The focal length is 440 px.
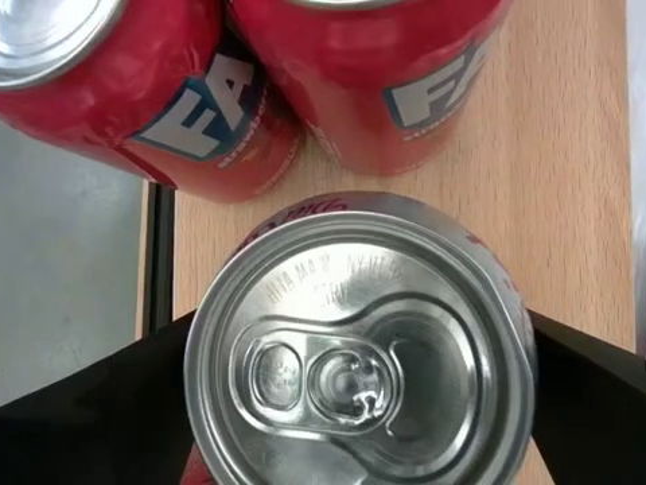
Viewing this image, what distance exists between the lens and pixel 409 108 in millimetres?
103

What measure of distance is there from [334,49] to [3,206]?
5.283ft

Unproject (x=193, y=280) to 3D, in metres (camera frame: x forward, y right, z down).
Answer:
(0.200, -0.060, 0.018)

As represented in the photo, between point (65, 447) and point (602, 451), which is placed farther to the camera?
point (602, 451)

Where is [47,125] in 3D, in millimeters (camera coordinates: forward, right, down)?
(88, -57, -24)

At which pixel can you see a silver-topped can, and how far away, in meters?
(358, 364), 0.075 meters

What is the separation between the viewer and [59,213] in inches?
51.23

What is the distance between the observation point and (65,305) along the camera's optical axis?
1286 mm

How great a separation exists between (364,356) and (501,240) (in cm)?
12.4

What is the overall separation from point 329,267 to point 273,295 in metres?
0.01

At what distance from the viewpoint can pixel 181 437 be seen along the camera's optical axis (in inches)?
3.23

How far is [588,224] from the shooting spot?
174 millimetres

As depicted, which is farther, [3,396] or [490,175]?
[3,396]

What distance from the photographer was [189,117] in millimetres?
101

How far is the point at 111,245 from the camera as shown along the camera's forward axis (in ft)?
4.16

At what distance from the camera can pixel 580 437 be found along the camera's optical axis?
77mm

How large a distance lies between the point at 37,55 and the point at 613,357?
117mm
